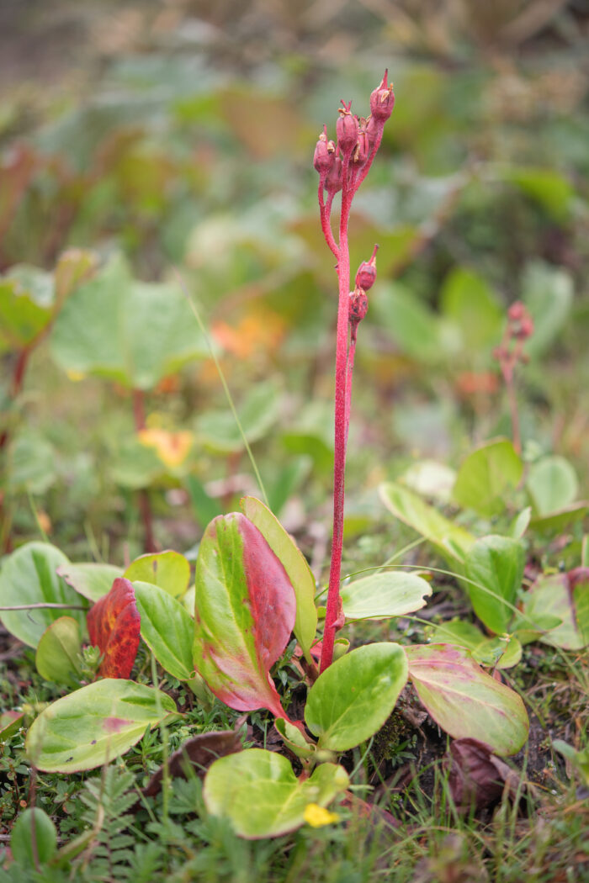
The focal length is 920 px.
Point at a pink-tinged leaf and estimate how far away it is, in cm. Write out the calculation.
Pixel: (241, 615)
Opposite edges: (234, 512), (246, 710)
Span in the image = √((246 − 234)² + (710 − 512)²) = 198 px
Real span ≈ 4.5 cm
Depth = focal length × real span ÷ span in the image = 920 × 4.5 ÷ 198 = 20.9 cm
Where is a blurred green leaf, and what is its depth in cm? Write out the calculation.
Pixel: (125, 329)
Opposite edges: (55, 325), (201, 335)
Span in the image = √((201 − 55)² + (335 − 325)²) = 146 px
Real span ≈ 5.9 cm
Depth = focal length × real span ÷ span in the image = 920 × 5.9 ÷ 146 = 37.2 cm
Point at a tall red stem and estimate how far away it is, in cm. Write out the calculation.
Pixel: (337, 431)
Opposite edges: (323, 668), (344, 160)
Span in the image = √((344 − 323)² + (668 − 160)²) = 508 px
Real span ≈ 11.4 cm
Depth = focal length × real span ÷ span in the image = 920 × 11.4 ÷ 508 = 20.6 cm
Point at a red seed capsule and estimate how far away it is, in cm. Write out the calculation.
Pixel: (347, 129)
Opposite edges: (347, 155), (350, 102)
Span in the image = √((350 − 347)² + (155 − 102)²) = 53 px
Real span ≈ 1.1 cm
Depth = focal length × real span ÷ span in the image = 920 × 1.1 ÷ 53 = 19.1 cm
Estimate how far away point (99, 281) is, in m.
0.369
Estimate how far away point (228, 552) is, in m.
0.210
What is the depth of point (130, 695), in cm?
21.5
